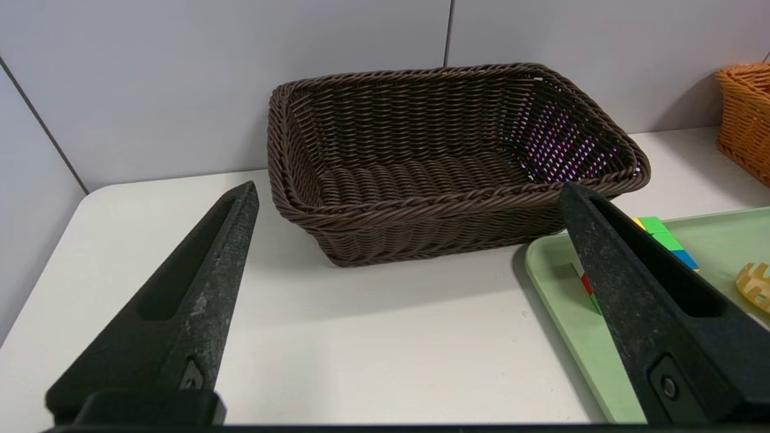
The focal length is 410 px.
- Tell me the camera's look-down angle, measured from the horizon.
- 45 deg.
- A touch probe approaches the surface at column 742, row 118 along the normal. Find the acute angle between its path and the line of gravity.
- 70 deg.
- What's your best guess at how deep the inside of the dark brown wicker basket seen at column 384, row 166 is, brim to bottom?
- 3.7 in.
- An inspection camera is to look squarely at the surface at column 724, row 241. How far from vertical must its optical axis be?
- 0 deg.
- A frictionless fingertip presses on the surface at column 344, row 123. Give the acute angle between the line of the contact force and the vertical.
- 82 deg.
